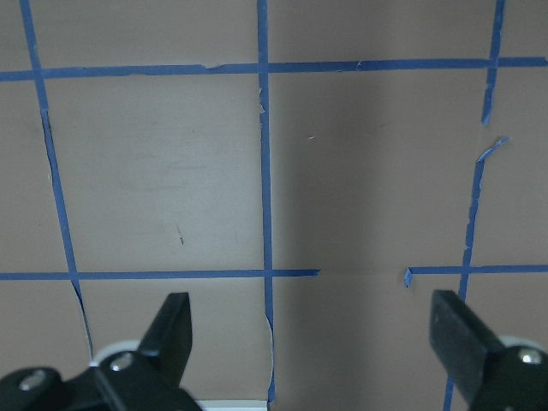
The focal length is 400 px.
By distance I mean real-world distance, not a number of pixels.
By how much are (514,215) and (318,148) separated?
242 millimetres

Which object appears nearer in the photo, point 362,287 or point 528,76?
point 528,76

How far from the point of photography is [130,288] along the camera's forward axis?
49.5 cm

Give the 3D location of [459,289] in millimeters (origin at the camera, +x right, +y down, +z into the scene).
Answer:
(220, 106, 494)

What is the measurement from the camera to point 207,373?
1.755 feet

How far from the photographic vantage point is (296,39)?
0.407 meters

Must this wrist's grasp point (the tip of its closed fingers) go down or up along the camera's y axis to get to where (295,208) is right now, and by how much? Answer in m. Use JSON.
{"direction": "up", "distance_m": 0.034}

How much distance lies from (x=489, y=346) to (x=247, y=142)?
0.360m

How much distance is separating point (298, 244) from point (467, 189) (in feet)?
0.667

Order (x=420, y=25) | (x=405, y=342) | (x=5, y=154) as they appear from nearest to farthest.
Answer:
(x=420, y=25) → (x=5, y=154) → (x=405, y=342)

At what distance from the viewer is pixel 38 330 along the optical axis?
51.6 centimetres

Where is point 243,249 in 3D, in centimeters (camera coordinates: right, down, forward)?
(-4.5, 5.4, 47.8)

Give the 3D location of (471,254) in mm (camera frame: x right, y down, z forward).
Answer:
(228, 60, 480)

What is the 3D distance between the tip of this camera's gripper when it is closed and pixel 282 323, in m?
0.369

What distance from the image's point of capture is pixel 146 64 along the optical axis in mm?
414

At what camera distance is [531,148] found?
17.33 inches

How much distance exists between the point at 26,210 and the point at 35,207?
1.1cm

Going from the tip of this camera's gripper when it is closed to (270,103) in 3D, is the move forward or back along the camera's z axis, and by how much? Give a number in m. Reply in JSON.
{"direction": "forward", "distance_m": 0.267}

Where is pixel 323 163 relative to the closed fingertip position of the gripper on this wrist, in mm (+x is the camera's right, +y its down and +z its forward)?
(35, -84, 287)

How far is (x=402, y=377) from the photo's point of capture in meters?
0.535

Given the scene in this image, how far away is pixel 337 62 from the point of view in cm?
41.4

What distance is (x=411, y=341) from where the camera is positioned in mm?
518

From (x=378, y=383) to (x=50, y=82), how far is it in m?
0.537

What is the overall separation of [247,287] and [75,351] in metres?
0.248

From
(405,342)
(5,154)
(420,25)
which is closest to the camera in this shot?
(420,25)

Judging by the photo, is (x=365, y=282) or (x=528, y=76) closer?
(x=528, y=76)

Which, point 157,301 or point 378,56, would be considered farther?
point 157,301
